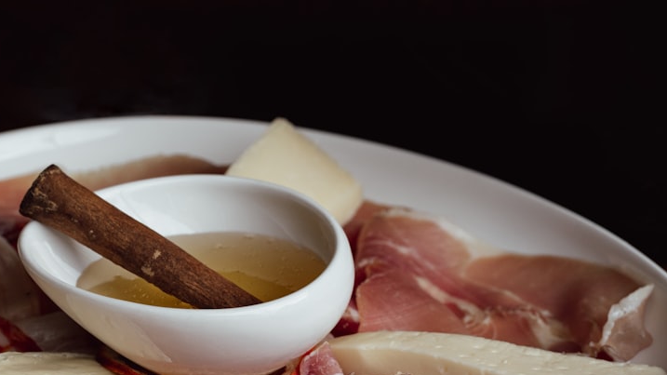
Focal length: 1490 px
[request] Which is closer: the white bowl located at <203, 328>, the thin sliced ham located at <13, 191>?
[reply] Pretty sure it's the white bowl.
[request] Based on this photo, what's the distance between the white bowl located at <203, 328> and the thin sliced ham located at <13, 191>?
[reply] approx 0.157 m
